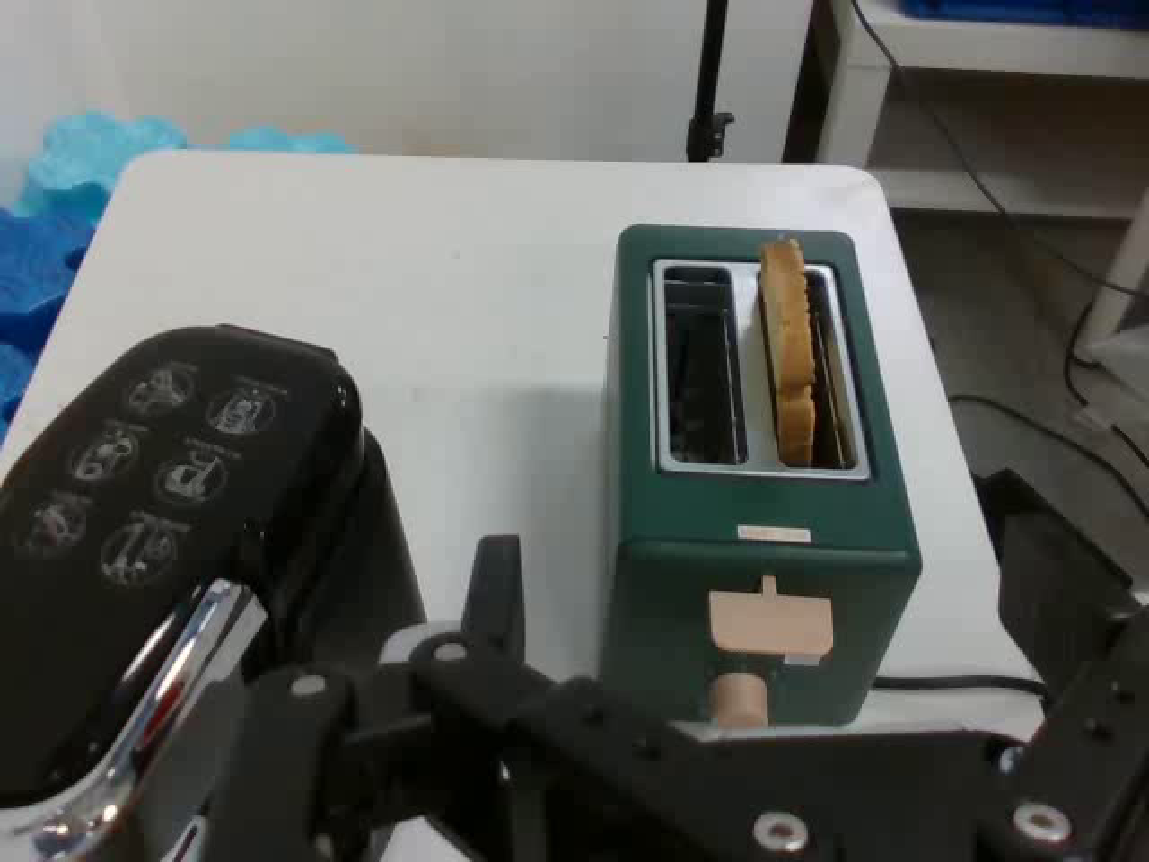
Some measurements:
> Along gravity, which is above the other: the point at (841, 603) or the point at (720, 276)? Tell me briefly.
It's the point at (720, 276).
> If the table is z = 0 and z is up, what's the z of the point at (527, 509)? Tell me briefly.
It's 0 mm up.
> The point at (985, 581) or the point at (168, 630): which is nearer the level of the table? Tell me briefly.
The point at (985, 581) is lower.
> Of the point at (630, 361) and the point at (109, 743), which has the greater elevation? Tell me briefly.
The point at (109, 743) is higher.
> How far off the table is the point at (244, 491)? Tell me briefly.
It's 235 mm up.
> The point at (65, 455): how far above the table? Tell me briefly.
Its height is 236 mm.
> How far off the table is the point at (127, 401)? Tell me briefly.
Its height is 236 mm.
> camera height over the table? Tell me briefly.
It's 521 mm up.
